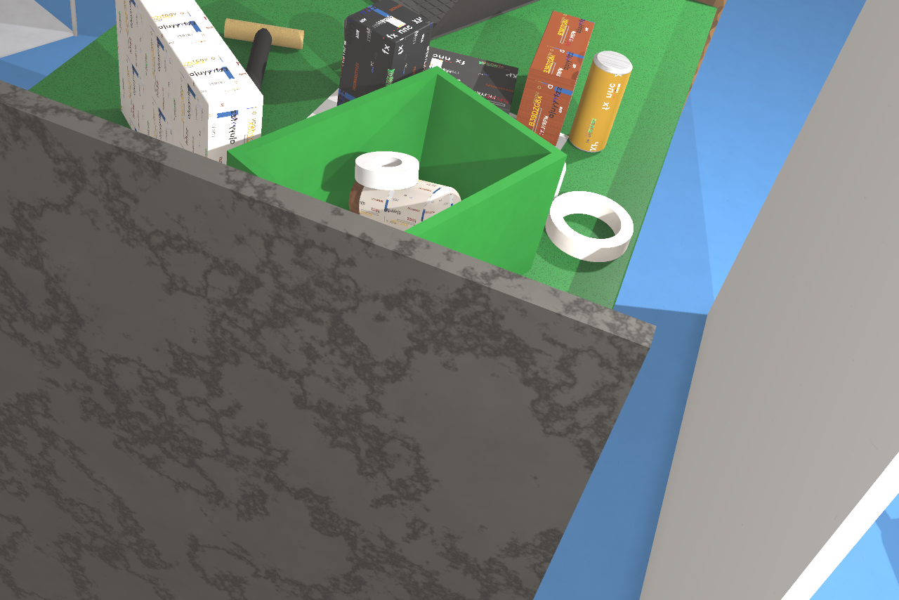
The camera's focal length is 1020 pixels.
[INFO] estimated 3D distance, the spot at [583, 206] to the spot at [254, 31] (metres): 0.53
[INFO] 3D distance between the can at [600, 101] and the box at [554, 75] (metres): 0.07
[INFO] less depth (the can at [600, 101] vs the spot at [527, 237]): spot at [527, 237]
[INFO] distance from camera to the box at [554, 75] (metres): 1.34
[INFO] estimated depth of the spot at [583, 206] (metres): 1.31
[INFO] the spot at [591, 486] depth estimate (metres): 1.87
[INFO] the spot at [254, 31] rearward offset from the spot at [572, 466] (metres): 0.77
